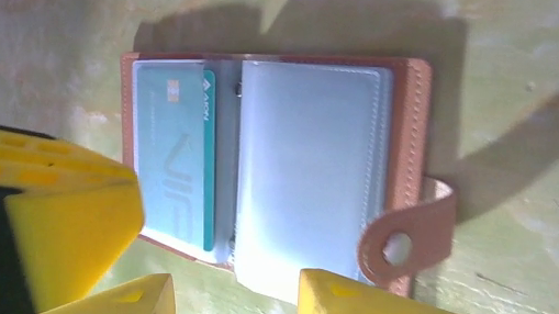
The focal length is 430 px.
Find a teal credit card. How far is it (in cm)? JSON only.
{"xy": [175, 93], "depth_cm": 20.6}
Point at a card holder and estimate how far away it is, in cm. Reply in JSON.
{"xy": [404, 239], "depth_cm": 12.1}
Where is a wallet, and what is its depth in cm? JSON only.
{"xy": [277, 163], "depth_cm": 17.3}
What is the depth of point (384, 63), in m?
0.153
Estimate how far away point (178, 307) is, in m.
0.238
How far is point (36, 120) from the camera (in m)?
0.312
